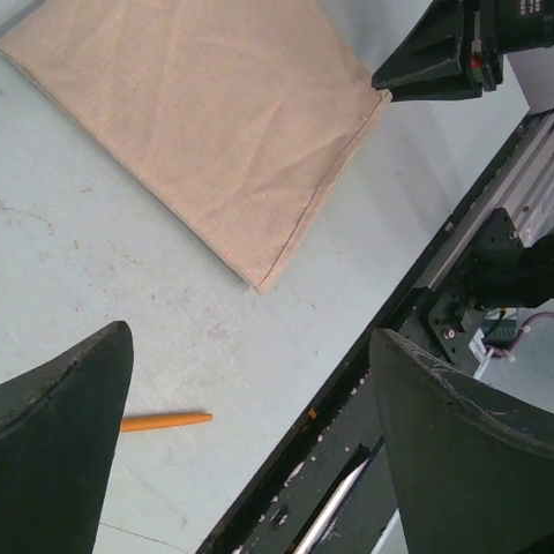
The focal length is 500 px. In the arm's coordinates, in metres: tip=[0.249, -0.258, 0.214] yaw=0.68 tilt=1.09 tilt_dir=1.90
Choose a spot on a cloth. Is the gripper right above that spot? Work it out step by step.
Cloth: at (216, 89)
Spot straight below the gripper: (80, 335)
Offset right in the image ~ 0.095 m
Offset up in the image ~ 0.188 m
Image right, in the arm's axes = (cos(yaw), sin(yaw)) = (cos(0.68), sin(0.68)) = (0.778, 0.629)
Image up, in the arm's axes = (-sin(yaw), cos(yaw)) = (-0.629, 0.778)
Move = offset right * image right + offset up * image up = 0.095 * (0.778, 0.629) + 0.188 * (-0.629, 0.778) = (-0.044, 0.206) m
New position = tip + move = (0.249, -0.258) + (-0.044, 0.206) = (0.205, -0.052) m
Length of the move = sqrt((-0.044)**2 + 0.206**2) = 0.211 m
Lined up (within 0.02 m)? 0.211 >= 0.02, so no
